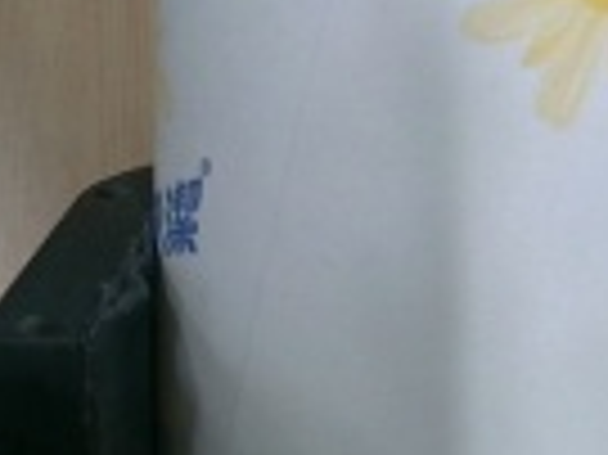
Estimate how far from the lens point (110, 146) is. 22.8 centimeters
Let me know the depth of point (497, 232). 6.0 centimeters
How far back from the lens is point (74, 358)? 6.6 centimeters
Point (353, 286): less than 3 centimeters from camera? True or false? false
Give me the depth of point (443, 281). 6.2 centimeters
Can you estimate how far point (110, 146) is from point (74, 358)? 16.7 centimeters
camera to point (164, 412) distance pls 7.9 centimeters
